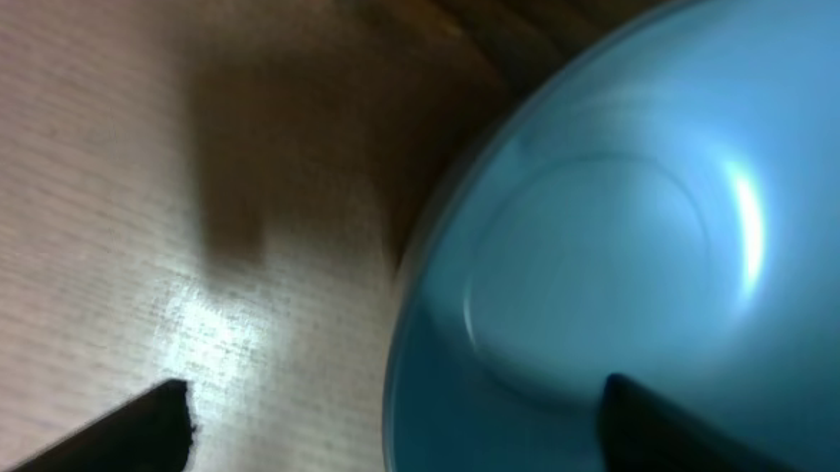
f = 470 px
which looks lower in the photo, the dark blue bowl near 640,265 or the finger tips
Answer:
The finger tips are lower in the photo.
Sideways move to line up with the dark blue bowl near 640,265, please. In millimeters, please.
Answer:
For the dark blue bowl near 640,265: 89 mm to the right.
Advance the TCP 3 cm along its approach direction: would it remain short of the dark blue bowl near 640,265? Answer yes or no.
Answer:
yes
